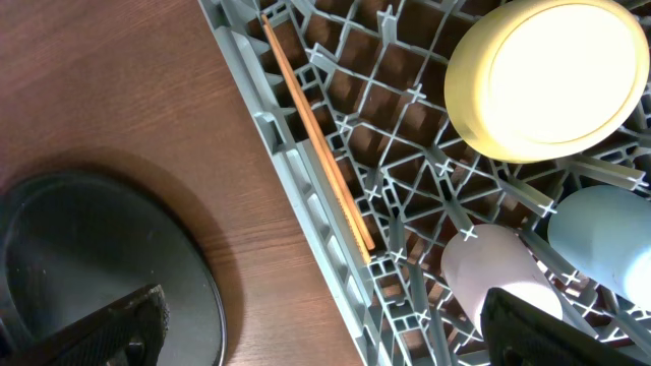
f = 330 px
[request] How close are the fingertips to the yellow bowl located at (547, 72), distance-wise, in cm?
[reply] 20.1 cm
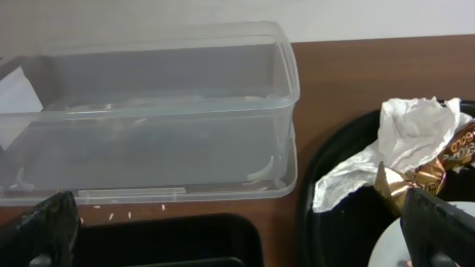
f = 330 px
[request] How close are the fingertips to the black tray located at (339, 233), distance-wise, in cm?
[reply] 20.6 cm
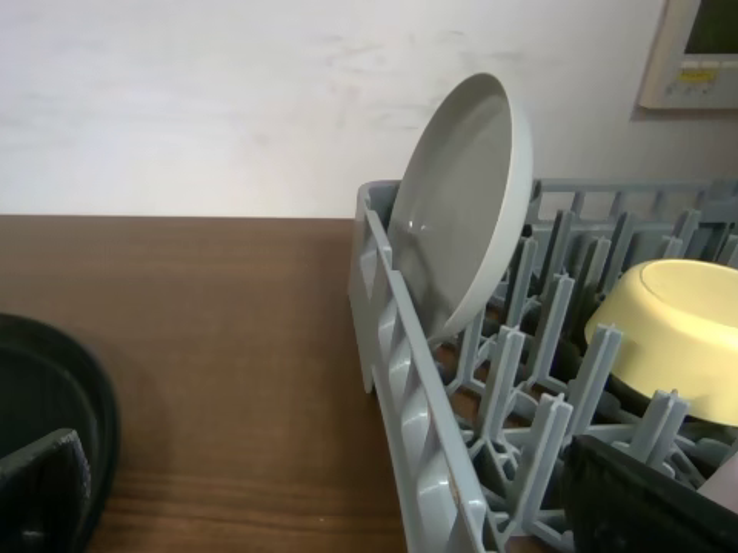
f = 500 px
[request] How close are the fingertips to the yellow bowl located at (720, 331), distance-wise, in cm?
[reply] 26.2 cm
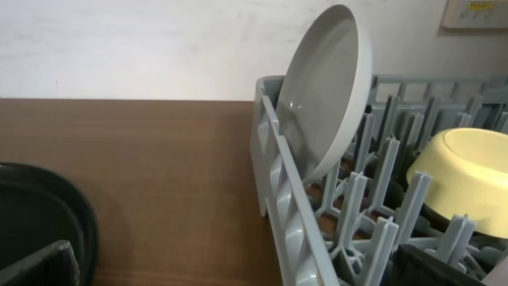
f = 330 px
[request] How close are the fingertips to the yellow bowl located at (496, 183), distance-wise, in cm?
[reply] 25.9 cm
